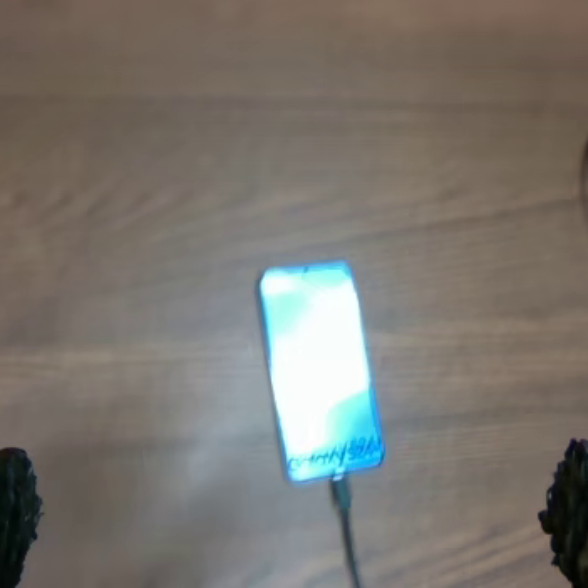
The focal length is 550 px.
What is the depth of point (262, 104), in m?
0.476
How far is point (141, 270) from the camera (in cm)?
41.4
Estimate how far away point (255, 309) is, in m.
0.424
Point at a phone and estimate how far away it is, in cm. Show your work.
Location: (314, 330)
Edges: (302, 265), (337, 474)
Apparent size = √((337 − 302)² + (474 − 265)²) = 212 px
Physical size ≈ 16.1 cm
Distance = focal length × physical size / apparent size = 550 × 16.1 / 212 = 41.8 cm
